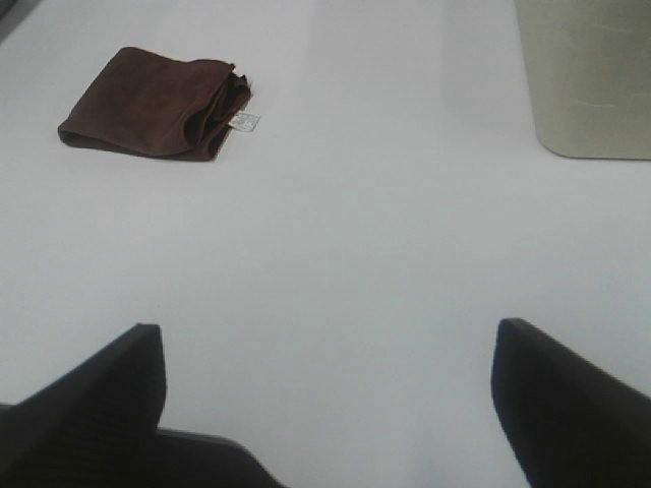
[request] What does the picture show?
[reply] A folded brown cloth with a small white tag lies on a white surface, with a beige object at the top right and dark gripper fingers at the bottom.
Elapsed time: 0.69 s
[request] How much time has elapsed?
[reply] The elapsed time is 0.69 s.
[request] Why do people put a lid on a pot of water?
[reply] A lid traps heat so the water boils faster.
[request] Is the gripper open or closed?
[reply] Open
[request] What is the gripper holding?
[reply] Nothing
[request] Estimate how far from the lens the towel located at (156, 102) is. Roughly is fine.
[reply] It's about 531 mm away.
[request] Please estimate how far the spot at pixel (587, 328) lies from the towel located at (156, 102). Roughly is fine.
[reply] Looks like 445 mm.
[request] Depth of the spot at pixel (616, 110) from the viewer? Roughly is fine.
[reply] Maybe 394 mm.
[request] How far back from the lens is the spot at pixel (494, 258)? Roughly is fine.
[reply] I'd estimate 397 mm.
